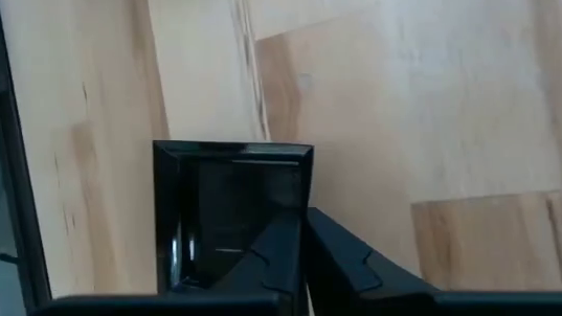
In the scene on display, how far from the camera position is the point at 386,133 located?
0.110m

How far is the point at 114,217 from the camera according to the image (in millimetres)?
155

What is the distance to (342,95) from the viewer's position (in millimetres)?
114

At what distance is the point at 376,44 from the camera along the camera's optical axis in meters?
0.109

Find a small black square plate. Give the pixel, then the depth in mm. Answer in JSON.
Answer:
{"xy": [229, 213], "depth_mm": 113}

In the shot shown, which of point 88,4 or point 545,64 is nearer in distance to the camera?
point 545,64

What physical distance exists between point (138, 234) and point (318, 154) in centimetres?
9.1

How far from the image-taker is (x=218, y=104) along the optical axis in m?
0.131

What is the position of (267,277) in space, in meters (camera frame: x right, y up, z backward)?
(-0.003, -0.022, -0.062)

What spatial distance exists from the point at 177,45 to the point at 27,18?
0.312ft

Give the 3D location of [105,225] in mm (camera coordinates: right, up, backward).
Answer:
(-84, -32, -158)

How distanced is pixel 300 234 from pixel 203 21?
3.62 inches

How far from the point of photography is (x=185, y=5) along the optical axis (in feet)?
0.433

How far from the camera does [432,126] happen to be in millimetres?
105

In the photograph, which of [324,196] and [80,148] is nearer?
[324,196]

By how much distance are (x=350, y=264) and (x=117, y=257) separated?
130 mm

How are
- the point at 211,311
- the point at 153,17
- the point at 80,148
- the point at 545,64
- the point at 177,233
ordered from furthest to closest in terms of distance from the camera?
the point at 80,148, the point at 153,17, the point at 177,233, the point at 545,64, the point at 211,311

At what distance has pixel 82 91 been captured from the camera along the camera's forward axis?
0.510ft
